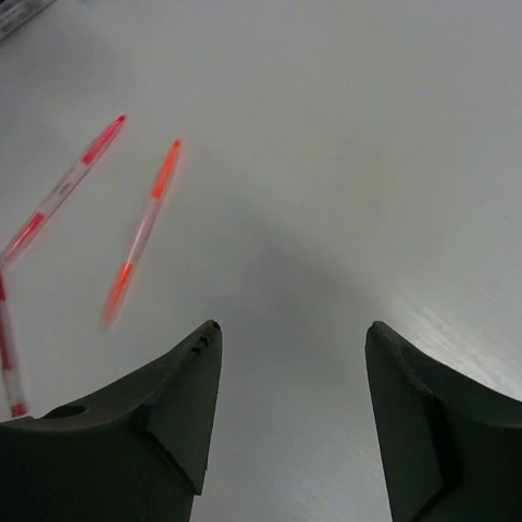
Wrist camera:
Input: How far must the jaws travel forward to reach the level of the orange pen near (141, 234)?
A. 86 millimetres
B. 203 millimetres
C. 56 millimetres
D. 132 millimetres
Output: D.
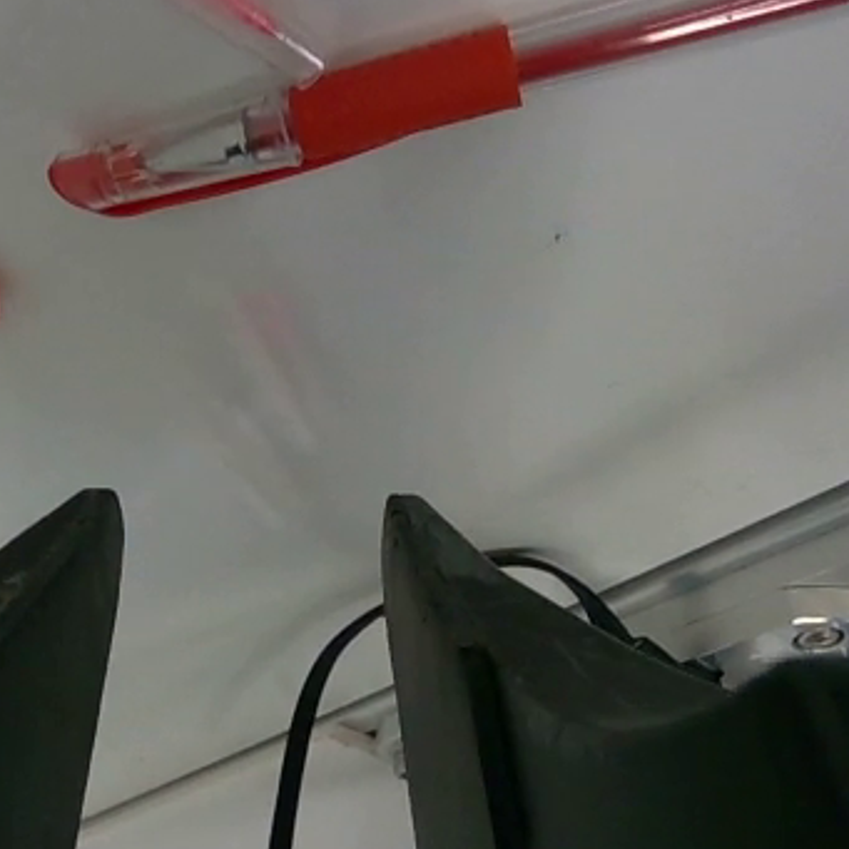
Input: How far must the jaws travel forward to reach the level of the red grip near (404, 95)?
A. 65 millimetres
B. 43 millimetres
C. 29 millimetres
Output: C.
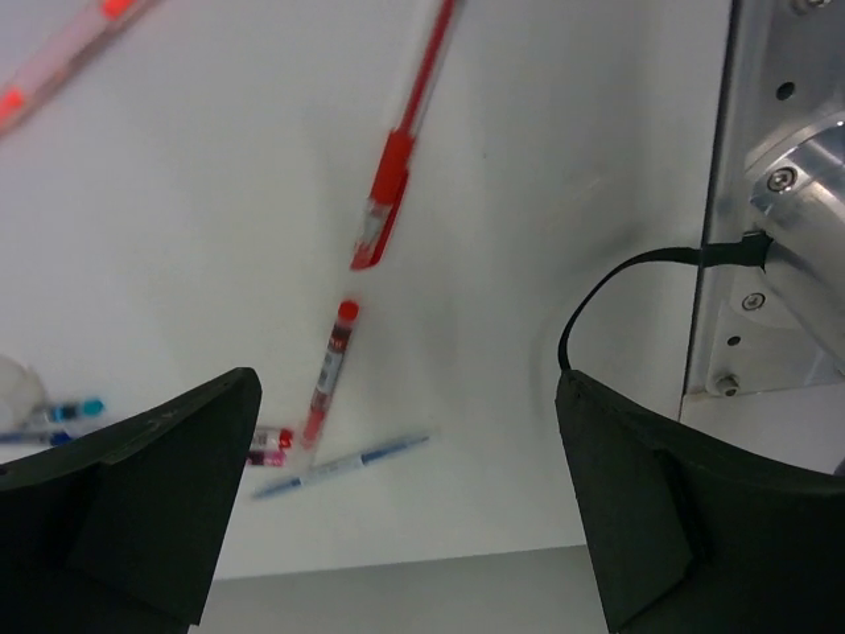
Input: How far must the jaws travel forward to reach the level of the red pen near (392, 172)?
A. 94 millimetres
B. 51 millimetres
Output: A.
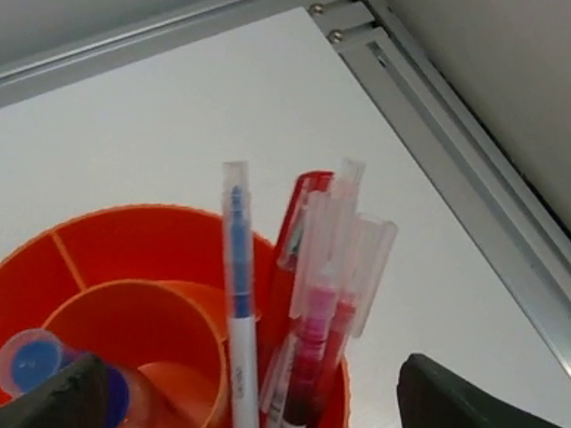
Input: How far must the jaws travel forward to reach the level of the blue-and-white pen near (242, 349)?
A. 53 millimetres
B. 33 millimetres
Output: B.
